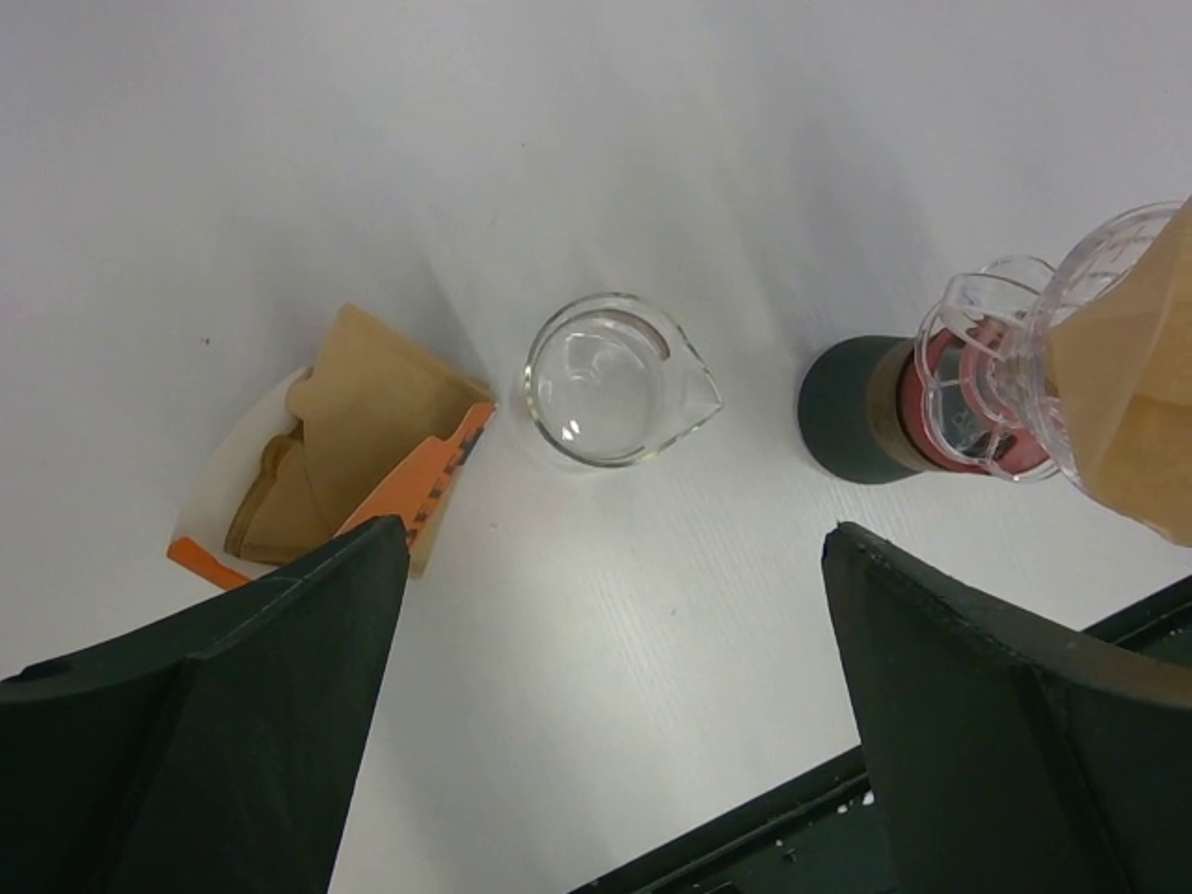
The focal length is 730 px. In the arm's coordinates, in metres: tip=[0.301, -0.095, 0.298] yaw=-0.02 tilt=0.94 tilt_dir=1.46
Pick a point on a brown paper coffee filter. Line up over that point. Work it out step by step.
Brown paper coffee filter: at (1120, 362)
Where the gripper would land: (559, 509)
Offset right in the picture ≈ 0.165 m
Offset up in the picture ≈ 0.050 m
Picture right, in the arm's axes = (cos(yaw), sin(yaw)) = (cos(-0.02), sin(-0.02)) = (1.000, -0.020)
Picture up, in the arm's axes = (-sin(yaw), cos(yaw)) = (0.020, 1.000)
Move = offset right × picture right + offset up × picture up = 0.165 × (1.000, -0.020) + 0.050 × (0.020, 1.000) = (0.166, 0.047) m
New position = tip + move = (0.301, -0.095) + (0.166, 0.047) = (0.467, -0.048) m
Distance to move = √(0.166² + 0.047²) = 0.173 m
Lined up already (within 0.02 m)? 0.173 ≥ 0.02, so no
